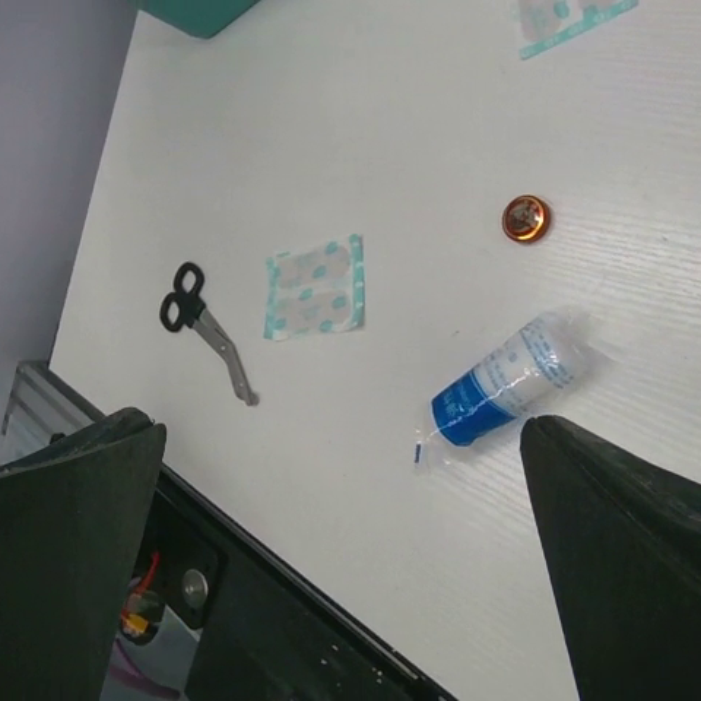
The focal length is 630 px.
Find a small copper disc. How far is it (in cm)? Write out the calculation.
Position in the image: (525, 218)
Edge pixels: (526, 196), (526, 243)
Apparent size = 243 − 196 = 47 px
True size ≈ 2.6 cm
Depth = focal length × true size / apparent size = 630 × 2.6 / 47 = 34.9 cm
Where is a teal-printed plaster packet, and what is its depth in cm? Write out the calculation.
Position in the image: (314, 276)
Edge pixels: (312, 248), (315, 333)
Apparent size = √((315 − 312)² + (333 − 248)²) = 85 px
True size ≈ 6.1 cm
Depth = focal length × true size / apparent size = 630 × 6.1 / 85 = 45.2 cm
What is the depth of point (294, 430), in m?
0.45
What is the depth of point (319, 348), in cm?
43.9
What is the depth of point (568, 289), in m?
0.33
